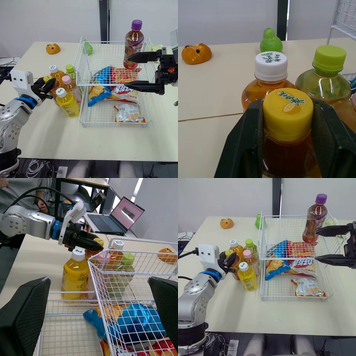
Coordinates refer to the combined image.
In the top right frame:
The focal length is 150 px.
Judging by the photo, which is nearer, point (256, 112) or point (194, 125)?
point (256, 112)

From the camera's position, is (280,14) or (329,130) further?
(280,14)

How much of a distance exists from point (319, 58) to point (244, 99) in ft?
0.272

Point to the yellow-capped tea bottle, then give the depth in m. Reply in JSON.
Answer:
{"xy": [288, 111], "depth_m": 0.081}

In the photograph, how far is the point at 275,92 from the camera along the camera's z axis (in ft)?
0.320

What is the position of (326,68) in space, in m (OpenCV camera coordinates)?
(0.058, -0.020, 0.140)

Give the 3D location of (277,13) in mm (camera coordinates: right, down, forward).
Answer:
(48, -343, 656)

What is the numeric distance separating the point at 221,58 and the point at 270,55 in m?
0.371

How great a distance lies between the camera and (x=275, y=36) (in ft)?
1.513

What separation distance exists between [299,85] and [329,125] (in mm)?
104

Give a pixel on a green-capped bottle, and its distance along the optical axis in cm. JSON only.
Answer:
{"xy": [329, 59], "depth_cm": 13.4}

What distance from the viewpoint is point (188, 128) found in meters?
0.248

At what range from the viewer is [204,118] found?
0.268 metres

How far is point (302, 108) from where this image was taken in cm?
8.2

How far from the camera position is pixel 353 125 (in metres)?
0.101

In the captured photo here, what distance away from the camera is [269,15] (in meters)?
0.639

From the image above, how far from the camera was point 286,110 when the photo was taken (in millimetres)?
81

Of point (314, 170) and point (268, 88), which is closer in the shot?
point (314, 170)

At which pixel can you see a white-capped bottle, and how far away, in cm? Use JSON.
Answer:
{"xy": [271, 66], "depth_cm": 12.0}

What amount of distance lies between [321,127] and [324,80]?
87 millimetres
